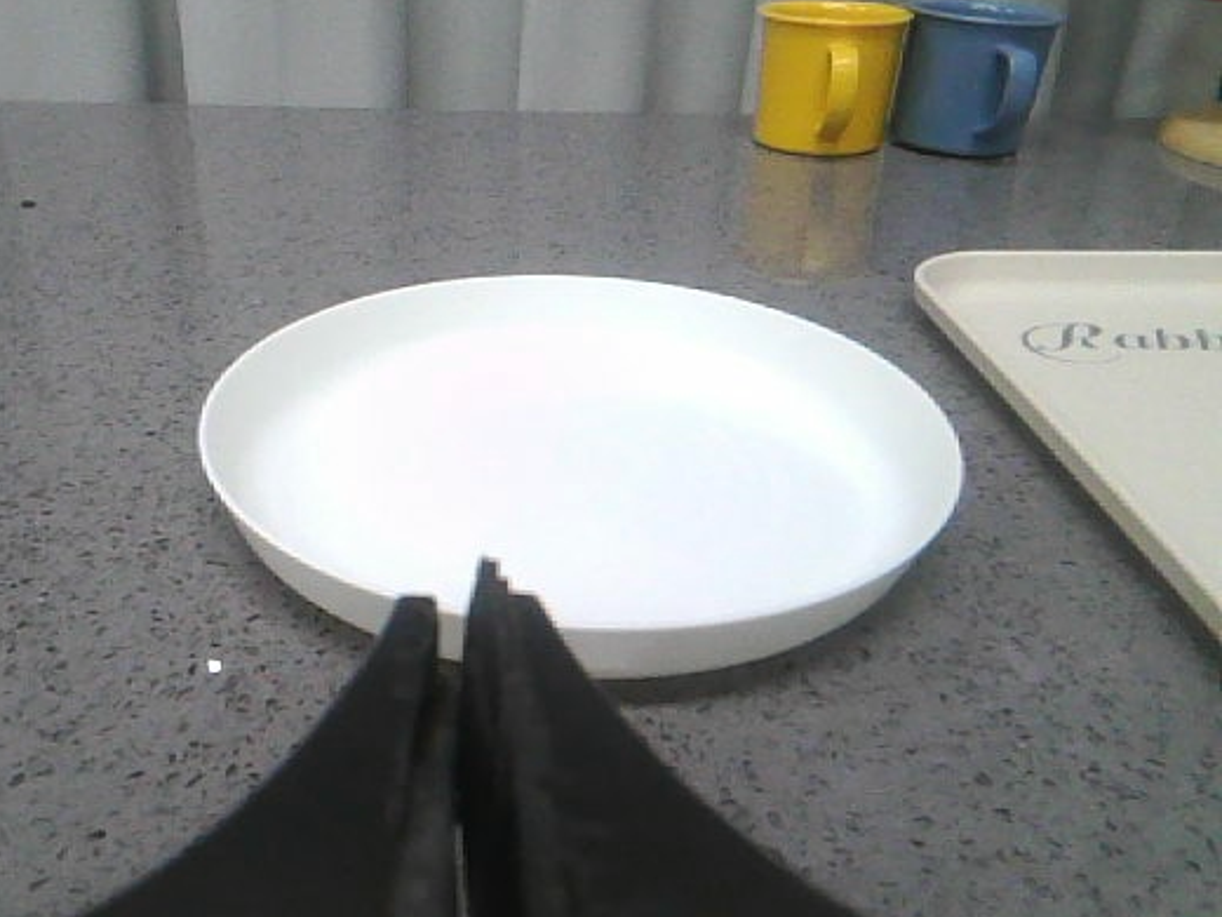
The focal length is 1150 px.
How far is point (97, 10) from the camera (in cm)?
67.1
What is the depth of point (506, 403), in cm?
33.6
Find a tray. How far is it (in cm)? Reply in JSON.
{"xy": [1098, 346], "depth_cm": 37.2}
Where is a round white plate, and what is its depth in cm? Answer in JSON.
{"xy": [687, 466], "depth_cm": 30.3}
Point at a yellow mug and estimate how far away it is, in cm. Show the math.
Position in the image: (833, 52)
Endpoints: (762, 74), (893, 80)
Span in pixels = sqrt((893 - 762)**2 + (80 - 74)**2) = 131 px
Physical span ~ 6.5 cm
Depth = focal length * physical span / span in pixels = 1150 * 6.5 / 131 = 57.1 cm
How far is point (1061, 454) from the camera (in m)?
0.298
